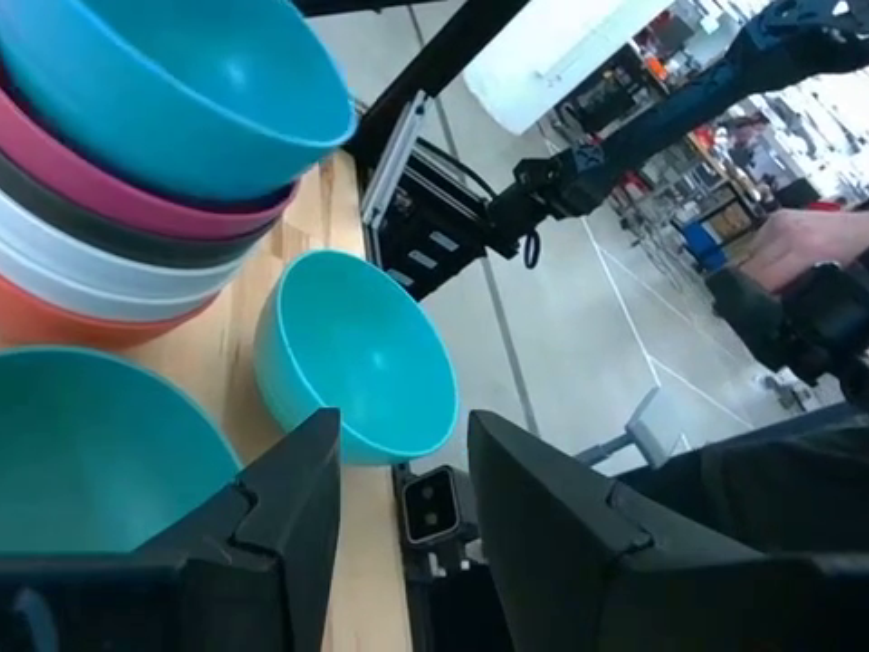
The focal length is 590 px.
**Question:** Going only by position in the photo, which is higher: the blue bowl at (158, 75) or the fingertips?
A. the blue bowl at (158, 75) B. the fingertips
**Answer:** A. the blue bowl at (158, 75)

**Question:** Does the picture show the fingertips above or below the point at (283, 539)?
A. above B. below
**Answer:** A. above

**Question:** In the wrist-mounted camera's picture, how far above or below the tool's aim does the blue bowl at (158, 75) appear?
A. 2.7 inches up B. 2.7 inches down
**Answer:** A. 2.7 inches up

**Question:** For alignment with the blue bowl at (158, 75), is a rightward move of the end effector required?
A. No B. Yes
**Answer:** A. No

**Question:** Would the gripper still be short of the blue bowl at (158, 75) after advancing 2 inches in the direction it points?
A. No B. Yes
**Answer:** B. Yes

